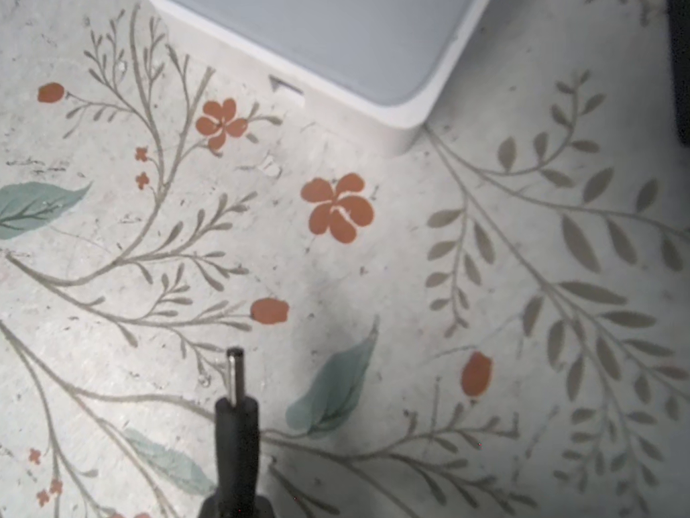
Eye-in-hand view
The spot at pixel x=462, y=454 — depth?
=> 112 mm.
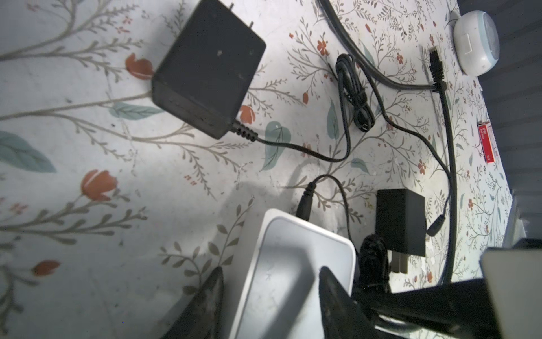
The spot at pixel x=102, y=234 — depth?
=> 77 mm.
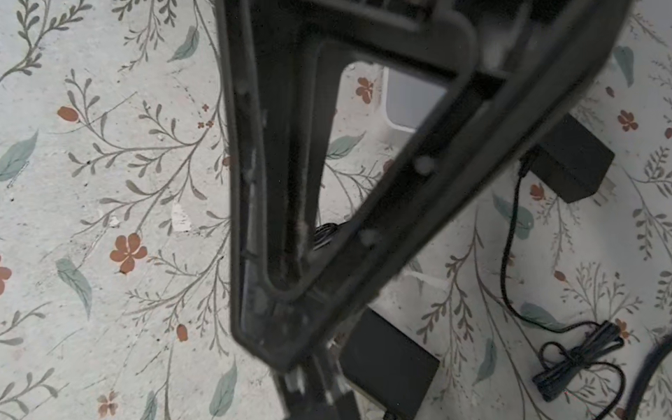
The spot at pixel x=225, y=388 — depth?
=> 240 mm.
